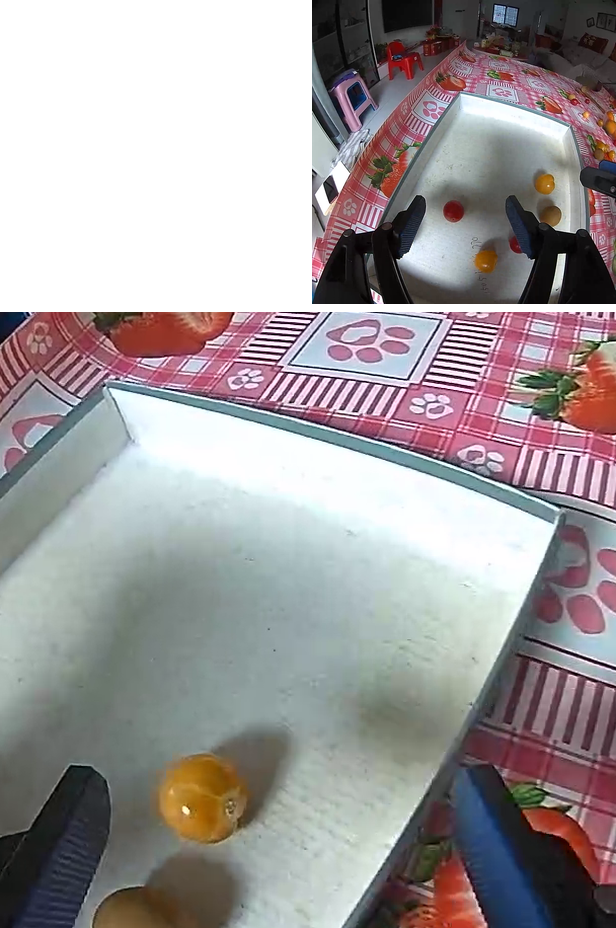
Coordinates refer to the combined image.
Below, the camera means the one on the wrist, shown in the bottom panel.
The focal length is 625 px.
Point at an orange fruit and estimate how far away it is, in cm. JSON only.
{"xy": [202, 796], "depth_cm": 15.8}
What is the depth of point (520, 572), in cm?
19.5
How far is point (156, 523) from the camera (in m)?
0.25
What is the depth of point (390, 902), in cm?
15.7
